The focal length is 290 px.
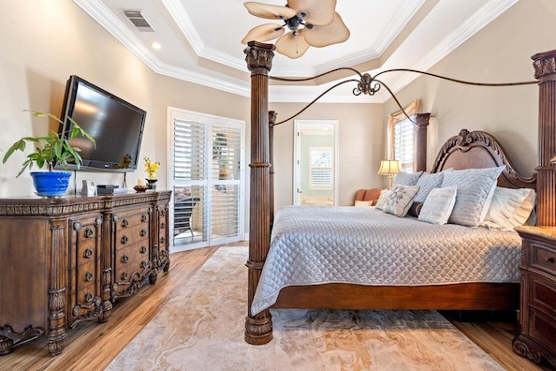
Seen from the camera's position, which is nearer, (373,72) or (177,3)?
(177,3)

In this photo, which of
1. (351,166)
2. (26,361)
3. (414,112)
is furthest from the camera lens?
(351,166)

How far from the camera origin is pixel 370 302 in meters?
2.00

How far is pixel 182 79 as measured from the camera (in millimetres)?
4500

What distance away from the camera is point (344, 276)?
1.96 metres

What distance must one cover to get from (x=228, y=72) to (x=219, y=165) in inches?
60.0

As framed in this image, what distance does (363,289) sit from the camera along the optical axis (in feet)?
6.54

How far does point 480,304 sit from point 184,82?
4.57 m

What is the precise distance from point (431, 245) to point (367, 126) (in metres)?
4.01

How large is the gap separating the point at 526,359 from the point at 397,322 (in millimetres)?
772

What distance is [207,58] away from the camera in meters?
4.30

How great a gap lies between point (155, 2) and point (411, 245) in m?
3.12

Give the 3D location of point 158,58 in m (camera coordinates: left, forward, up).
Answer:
(1.67, 4.01, 1.78)

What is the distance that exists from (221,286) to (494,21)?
12.2 ft

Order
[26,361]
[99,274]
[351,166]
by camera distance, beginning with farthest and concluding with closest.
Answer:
1. [351,166]
2. [99,274]
3. [26,361]

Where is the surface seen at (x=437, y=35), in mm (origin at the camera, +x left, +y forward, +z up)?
(-1814, 3172, 1707)

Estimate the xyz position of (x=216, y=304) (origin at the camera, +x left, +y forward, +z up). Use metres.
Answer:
(0.54, 2.58, -1.05)

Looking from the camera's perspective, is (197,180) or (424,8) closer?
(424,8)

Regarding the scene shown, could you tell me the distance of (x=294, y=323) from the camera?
7.29 feet

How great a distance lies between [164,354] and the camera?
184cm

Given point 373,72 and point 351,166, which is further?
point 351,166

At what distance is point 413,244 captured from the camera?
196 centimetres

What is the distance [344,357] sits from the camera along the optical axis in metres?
1.79
